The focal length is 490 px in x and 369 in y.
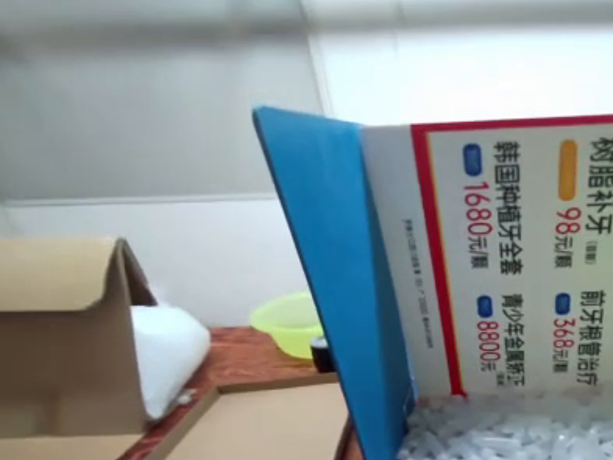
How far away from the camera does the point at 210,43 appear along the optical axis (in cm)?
198.5

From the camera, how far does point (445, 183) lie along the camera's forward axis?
69.4 cm

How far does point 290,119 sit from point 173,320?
0.80 metres

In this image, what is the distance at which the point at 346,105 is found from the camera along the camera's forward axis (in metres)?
1.86

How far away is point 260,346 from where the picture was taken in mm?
1326

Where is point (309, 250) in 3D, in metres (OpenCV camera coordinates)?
(0.002, 0.024, 0.474)

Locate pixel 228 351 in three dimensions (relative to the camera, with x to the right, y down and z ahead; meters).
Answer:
(-0.196, 0.394, 1.298)

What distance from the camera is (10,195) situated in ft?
7.32

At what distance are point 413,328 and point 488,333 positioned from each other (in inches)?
4.96

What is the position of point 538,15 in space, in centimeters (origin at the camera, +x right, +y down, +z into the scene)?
(65.0, -79.0, 151.8)

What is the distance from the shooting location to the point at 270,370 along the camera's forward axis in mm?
1157

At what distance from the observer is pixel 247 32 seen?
1969 mm

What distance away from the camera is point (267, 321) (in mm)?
1249

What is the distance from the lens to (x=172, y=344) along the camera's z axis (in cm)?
108.6
